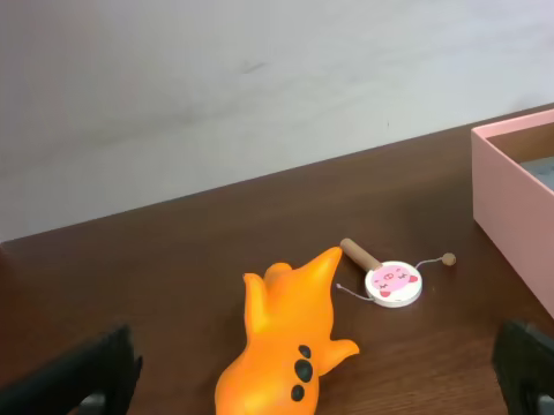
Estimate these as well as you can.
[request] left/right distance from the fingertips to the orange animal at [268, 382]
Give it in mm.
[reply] The off-center distance of the orange animal at [268, 382] from the gripper centerline is 29 millimeters to the left.
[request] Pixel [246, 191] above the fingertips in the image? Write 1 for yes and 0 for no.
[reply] 1.
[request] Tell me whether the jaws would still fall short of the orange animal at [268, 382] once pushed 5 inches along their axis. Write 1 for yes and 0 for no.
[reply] 0
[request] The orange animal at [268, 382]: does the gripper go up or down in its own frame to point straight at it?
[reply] In gripper coordinates, pointing straight at the orange animal at [268, 382] requires the gripper to move down.
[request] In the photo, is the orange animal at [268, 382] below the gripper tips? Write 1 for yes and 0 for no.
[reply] 1.
